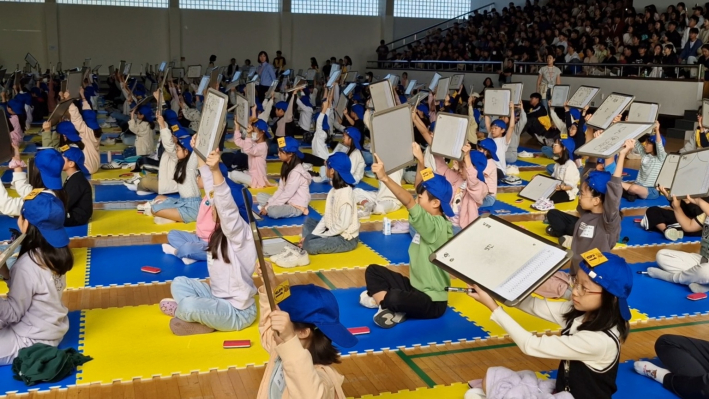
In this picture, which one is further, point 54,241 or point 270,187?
point 270,187

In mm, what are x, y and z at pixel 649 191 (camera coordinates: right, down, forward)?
(4494, -122, 10891)

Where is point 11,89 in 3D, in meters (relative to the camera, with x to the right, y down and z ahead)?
(-9.50, -3.05, 19.80)

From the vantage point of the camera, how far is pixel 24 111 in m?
17.0

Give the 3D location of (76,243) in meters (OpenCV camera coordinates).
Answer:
(-3.16, 0.50, 8.12)

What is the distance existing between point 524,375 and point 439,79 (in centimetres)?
1395

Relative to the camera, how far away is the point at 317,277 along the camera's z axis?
7.10 metres

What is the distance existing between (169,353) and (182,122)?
1293 cm

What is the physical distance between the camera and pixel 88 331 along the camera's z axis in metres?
5.61

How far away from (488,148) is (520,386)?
628 cm

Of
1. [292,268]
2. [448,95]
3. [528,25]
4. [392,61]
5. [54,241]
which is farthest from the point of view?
[392,61]

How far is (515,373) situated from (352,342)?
1.60m

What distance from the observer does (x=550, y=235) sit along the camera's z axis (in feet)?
28.9

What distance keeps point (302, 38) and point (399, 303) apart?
94.5 feet

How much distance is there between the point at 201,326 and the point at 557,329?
2892mm

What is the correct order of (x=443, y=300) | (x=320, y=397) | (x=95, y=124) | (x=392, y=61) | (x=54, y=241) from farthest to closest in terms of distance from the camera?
(x=392, y=61) → (x=95, y=124) → (x=443, y=300) → (x=54, y=241) → (x=320, y=397)

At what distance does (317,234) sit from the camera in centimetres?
797

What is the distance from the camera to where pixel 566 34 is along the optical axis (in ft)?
76.1

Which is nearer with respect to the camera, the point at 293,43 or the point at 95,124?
the point at 95,124

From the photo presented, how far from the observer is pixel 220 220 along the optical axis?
5.08 m

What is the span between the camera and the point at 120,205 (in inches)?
393

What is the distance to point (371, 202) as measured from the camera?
9680mm

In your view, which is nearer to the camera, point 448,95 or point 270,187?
point 270,187
